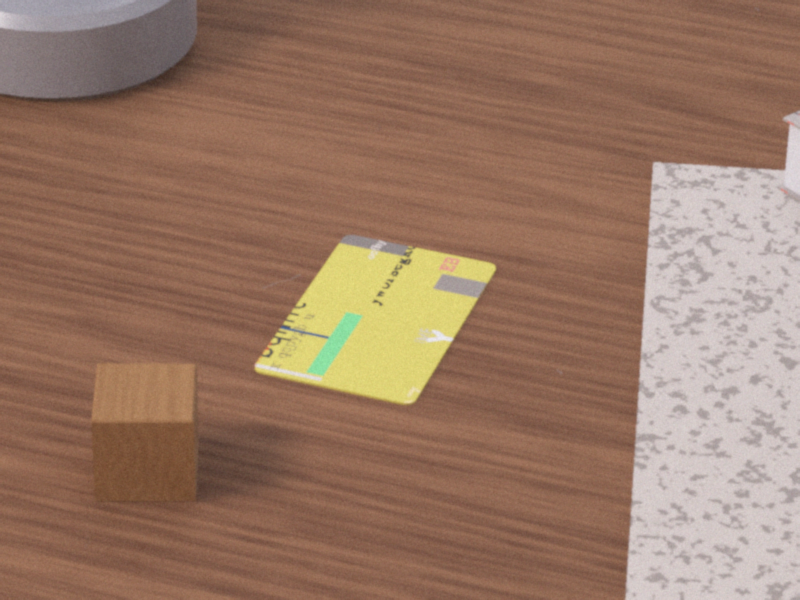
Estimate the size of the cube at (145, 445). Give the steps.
Physical size ≈ 4.1 cm
Endpoints: (145, 364), (145, 500)
Apparent size = 500 - 364 = 136 px
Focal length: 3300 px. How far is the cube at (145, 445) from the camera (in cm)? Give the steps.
Distance = focal length × physical size / apparent size = 3300 × 4.1 / 136 = 99.5 cm
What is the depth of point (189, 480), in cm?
98.4
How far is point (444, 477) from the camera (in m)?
1.002
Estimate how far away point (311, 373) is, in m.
1.045
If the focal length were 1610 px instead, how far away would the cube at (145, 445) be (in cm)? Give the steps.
Distance = focal length × physical size / apparent size = 1610 × 4.1 / 136 = 48.5 cm
